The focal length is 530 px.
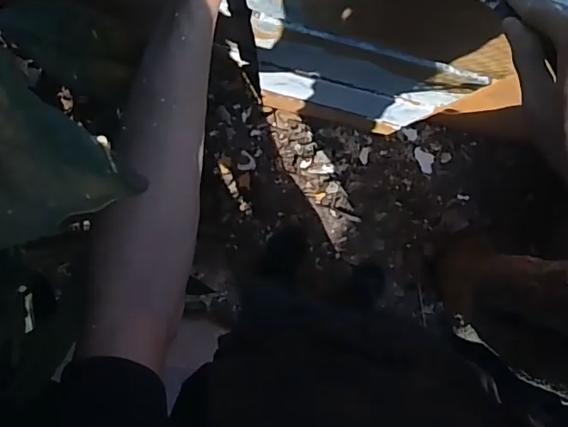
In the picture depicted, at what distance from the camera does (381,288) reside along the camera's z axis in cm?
145.7

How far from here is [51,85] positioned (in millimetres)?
302

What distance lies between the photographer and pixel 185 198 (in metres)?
0.361

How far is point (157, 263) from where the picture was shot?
0.338m

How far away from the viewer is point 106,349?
31.5cm
